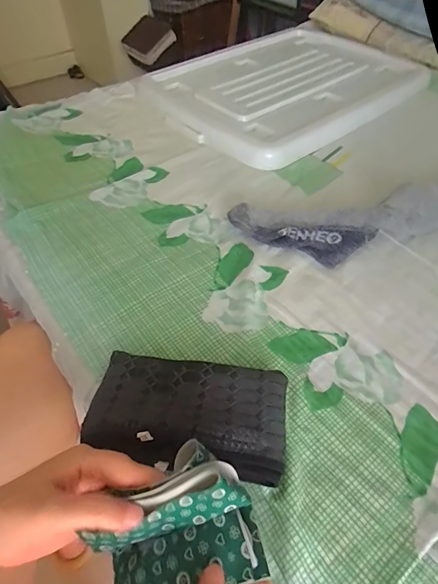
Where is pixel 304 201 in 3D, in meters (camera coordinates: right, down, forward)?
(0.141, -0.149, 0.611)

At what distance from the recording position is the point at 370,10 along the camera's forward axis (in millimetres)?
974

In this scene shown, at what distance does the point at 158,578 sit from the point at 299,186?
1.882ft

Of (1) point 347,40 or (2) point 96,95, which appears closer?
(2) point 96,95

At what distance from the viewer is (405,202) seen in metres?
0.524

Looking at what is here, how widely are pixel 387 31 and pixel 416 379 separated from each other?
94.1 cm

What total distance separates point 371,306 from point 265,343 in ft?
0.510

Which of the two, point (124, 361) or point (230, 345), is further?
point (230, 345)

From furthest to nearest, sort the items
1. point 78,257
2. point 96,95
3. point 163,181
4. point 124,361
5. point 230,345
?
point 96,95, point 163,181, point 78,257, point 230,345, point 124,361

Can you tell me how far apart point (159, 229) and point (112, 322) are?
17.9 cm

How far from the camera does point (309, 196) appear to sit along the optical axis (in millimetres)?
617

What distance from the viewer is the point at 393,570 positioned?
0.924 feet

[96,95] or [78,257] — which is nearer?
[78,257]

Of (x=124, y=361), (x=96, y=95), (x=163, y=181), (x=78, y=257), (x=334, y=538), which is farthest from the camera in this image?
(x=96, y=95)

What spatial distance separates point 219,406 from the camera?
12.98 inches

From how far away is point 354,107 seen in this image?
74.9 cm

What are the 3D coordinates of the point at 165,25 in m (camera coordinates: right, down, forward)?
(-0.213, -1.047, 1.483)

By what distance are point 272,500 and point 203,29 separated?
66.00 inches

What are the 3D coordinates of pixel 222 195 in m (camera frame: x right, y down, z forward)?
(0.006, -0.157, 0.603)

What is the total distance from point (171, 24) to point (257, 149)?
1.161m

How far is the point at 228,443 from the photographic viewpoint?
0.308 meters

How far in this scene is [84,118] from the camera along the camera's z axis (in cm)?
75.1

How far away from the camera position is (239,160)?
663mm
